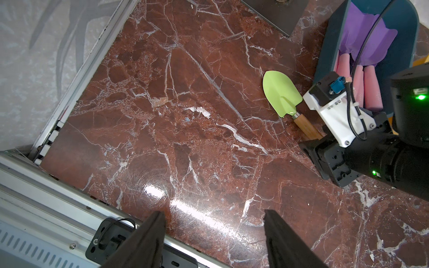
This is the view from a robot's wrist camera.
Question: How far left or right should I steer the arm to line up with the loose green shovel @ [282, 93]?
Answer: Centering the tool tip on the loose green shovel @ [282, 93] calls for a sideways translation of 153 millimeters right.

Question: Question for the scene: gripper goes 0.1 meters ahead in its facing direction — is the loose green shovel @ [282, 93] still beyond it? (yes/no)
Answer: yes

